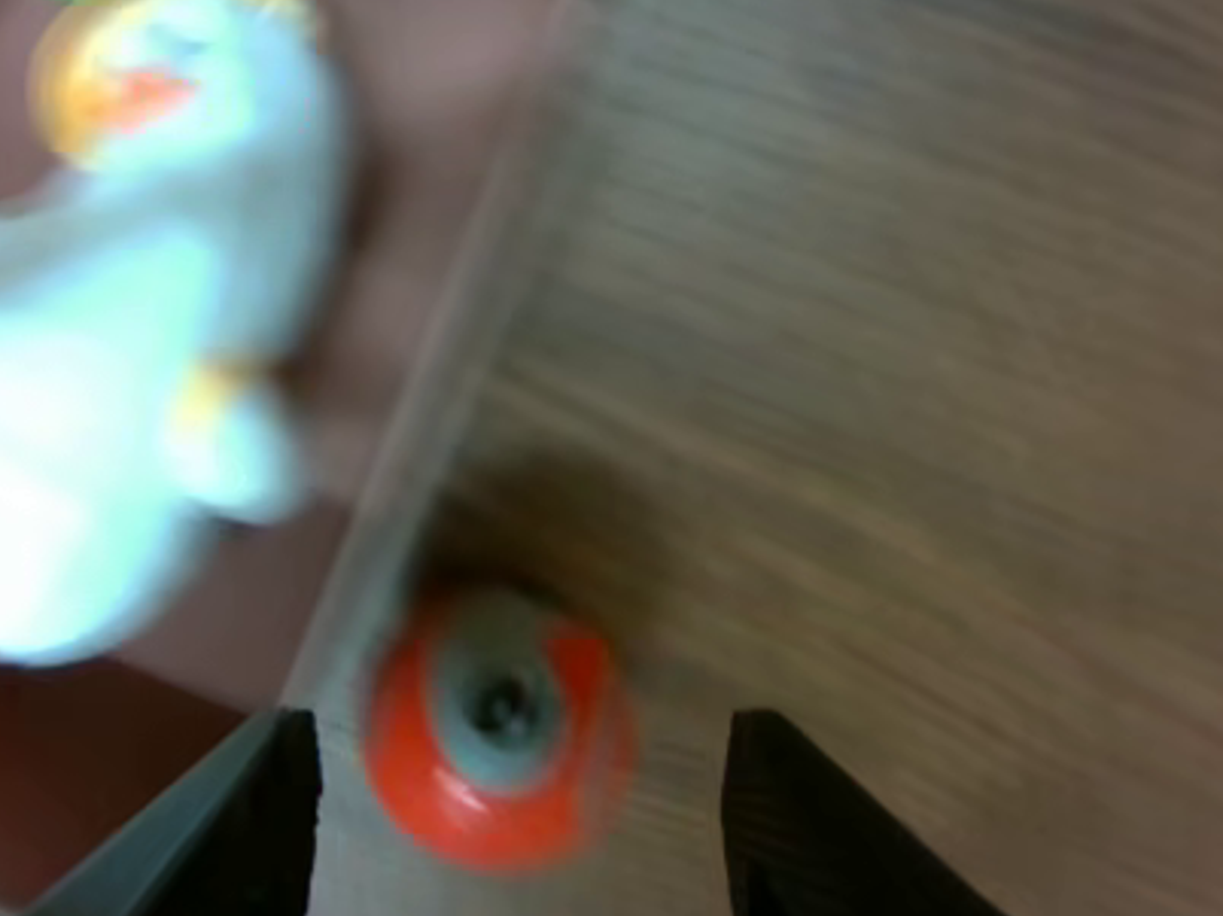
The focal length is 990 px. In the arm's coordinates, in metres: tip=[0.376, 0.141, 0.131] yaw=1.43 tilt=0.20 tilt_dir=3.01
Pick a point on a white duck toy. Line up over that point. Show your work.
White duck toy: pixel (28, 418)
Where the gripper would land: (507, 416)
Offset right in the picture ≈ -0.076 m
Offset up in the picture ≈ 0.017 m
Picture right, in the arm's axes = (cos(yaw), sin(yaw)) = (cos(1.43), sin(1.43)) = (0.140, 0.990)
Picture up, in the arm's axes = (-sin(yaw), cos(yaw)) = (-0.990, 0.140)
Move = offset right × picture right + offset up × picture up = -0.076 × (0.140, 0.990) + 0.017 × (-0.990, 0.140) = (-0.027, -0.073) m
Target = tip + move = (0.376, 0.141) + (-0.027, -0.073) = (0.349, 0.068) m
Length of the move = √((-0.027)² + (-0.073)²) = 0.078 m
Lined up already (within 0.02 m)? 0.078 ≥ 0.02, so no
